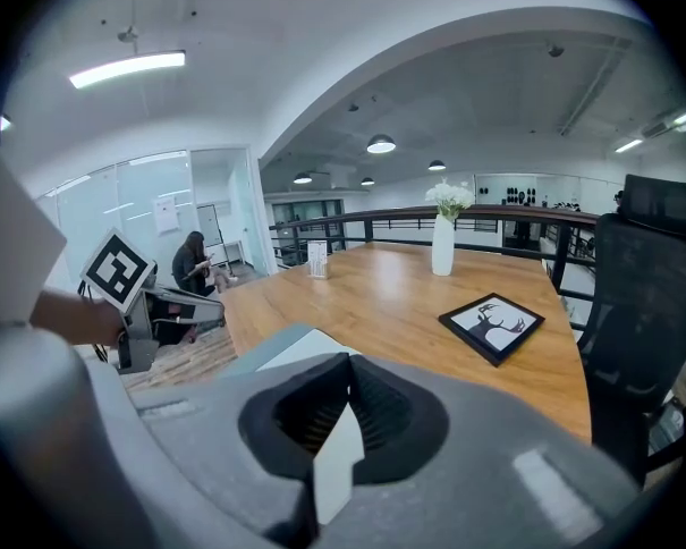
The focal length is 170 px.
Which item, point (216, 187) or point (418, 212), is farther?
point (216, 187)

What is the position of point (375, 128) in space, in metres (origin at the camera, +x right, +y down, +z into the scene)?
(0.811, -3.625, 3.430)

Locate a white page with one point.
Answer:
[335,464]

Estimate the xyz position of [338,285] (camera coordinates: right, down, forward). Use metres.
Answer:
(-0.016, 0.037, 0.591)

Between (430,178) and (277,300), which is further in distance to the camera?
(430,178)

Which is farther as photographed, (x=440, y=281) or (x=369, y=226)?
(x=369, y=226)

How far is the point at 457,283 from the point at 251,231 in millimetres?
3452

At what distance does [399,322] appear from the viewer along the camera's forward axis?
0.363 m

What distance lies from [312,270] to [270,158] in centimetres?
280.6

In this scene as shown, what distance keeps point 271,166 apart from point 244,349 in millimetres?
5541

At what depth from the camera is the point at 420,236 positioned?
6.069m

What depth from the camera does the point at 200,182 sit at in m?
2.640

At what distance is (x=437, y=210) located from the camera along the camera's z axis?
931 mm

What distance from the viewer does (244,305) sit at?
51.8 cm

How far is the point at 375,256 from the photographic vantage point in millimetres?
861

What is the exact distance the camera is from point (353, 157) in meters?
4.967

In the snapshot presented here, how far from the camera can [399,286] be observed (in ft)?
1.724

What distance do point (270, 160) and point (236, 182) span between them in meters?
1.026
